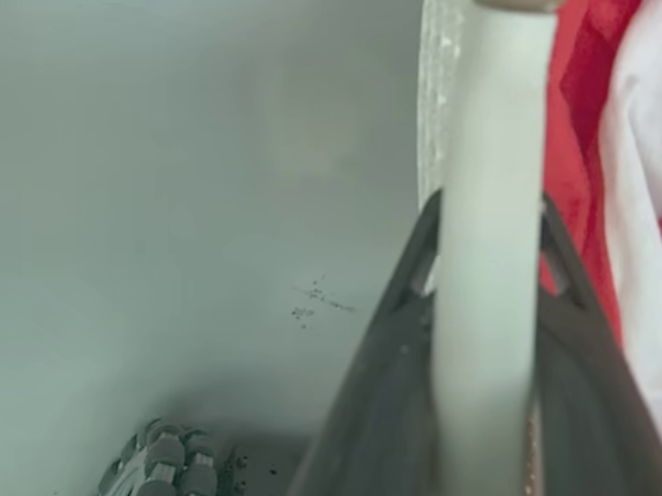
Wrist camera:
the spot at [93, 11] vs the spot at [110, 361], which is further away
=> That's the spot at [110, 361].
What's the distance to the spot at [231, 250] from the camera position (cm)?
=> Somewhere near 42.8 cm.
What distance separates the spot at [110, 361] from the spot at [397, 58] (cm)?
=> Straight line: 23.9 cm.
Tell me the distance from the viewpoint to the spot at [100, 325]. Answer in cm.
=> It's 42.5 cm away.
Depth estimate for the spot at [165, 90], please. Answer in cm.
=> It's 38.9 cm away.
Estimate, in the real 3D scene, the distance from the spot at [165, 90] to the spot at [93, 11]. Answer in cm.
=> Close to 5.1 cm.
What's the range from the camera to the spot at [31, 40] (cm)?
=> Close to 37.3 cm.
